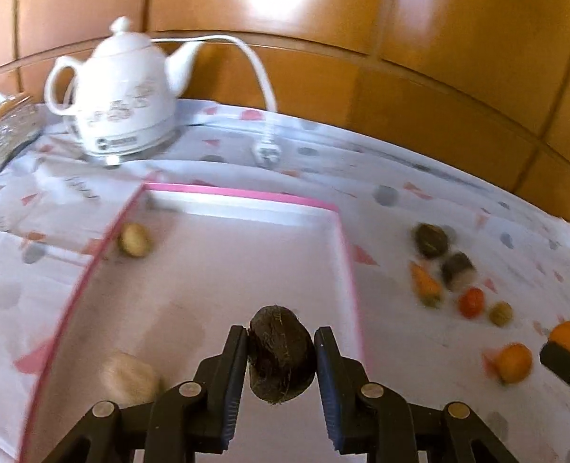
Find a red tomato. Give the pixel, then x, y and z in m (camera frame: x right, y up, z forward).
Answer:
[470,301], at (0.178, -0.063, 0.232)

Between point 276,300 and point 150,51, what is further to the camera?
point 150,51

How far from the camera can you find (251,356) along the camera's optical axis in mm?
111

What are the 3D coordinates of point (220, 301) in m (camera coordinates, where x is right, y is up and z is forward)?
(-0.046, -0.050, 0.200)

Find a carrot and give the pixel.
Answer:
(425, 285)

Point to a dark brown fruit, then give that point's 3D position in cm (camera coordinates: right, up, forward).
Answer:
(280,361), at (-0.1, -4.9, 10.2)

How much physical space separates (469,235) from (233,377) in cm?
38.1

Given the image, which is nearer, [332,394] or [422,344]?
[332,394]

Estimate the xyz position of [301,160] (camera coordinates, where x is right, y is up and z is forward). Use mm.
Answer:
(23, 99, 394)

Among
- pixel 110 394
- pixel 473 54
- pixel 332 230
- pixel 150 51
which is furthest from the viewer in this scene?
pixel 473 54

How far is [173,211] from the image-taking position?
0.870 feet

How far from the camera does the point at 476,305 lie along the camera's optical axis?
0.228 meters

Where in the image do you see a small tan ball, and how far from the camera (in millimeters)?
[501, 313], 231 millimeters

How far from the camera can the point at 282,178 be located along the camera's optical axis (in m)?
0.315

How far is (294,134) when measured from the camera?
437mm

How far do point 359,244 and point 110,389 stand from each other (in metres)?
0.242

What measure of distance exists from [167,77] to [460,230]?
17.21 inches

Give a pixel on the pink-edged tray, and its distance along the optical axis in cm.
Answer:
(347, 254), 22.0 cm

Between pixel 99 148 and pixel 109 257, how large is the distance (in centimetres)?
20.7

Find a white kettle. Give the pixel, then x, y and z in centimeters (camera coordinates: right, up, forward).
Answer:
(126, 93), at (-18.5, 16.8, 28.0)

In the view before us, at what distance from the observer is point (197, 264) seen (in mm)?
222

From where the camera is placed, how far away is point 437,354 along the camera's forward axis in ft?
0.650

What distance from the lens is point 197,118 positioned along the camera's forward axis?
427mm
